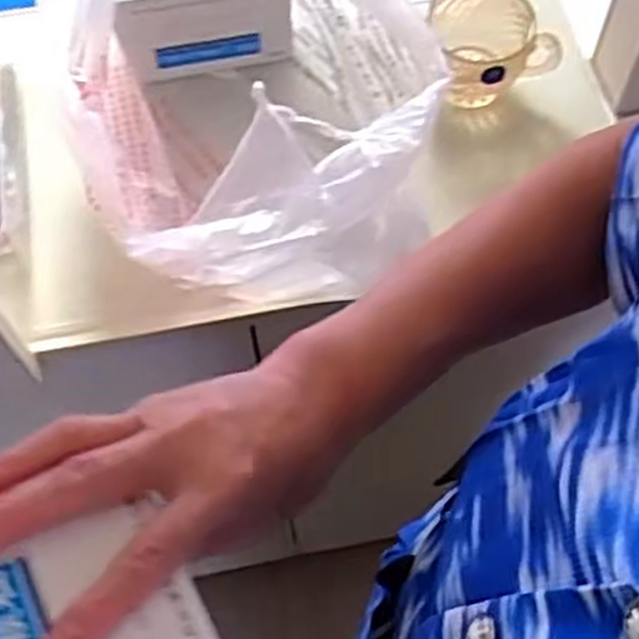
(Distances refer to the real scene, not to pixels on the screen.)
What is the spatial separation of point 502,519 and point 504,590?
31 mm

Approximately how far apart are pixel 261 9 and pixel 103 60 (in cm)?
13.0

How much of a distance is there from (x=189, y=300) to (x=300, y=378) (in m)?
0.243

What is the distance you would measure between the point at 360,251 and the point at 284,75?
20.1 centimetres

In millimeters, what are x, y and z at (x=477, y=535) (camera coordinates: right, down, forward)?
(58, 80, 349)

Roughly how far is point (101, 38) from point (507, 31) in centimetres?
29.9

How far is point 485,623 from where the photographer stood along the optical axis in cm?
31.4

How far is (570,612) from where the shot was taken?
0.937 ft

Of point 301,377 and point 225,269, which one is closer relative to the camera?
point 301,377

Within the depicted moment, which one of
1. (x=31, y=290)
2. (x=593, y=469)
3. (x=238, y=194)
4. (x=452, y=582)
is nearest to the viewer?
(x=593, y=469)

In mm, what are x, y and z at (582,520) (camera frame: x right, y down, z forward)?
(84, 64, 299)

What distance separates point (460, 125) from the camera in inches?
27.73

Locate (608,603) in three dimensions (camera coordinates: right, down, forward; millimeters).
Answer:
(83, 81, 270)

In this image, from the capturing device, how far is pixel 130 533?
0.362 metres

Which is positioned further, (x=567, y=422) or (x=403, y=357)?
(x=403, y=357)

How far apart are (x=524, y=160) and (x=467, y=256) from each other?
268 mm

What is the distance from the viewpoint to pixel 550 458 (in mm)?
331

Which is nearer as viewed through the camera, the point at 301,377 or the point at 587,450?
the point at 587,450

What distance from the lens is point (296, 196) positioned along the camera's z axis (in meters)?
0.550

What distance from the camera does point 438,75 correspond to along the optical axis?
0.557m

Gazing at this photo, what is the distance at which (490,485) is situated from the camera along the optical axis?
0.357m

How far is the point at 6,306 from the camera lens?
0.639 meters

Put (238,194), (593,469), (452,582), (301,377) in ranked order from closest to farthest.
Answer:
(593,469), (452,582), (301,377), (238,194)
